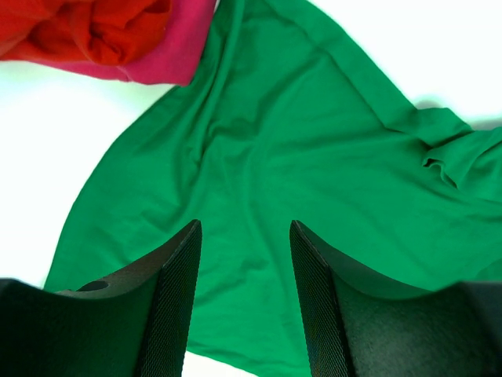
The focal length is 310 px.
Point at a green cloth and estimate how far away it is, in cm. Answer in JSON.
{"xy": [288, 129], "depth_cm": 33.5}
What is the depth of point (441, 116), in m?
0.34
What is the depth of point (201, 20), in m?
0.27
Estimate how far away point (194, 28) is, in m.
0.27
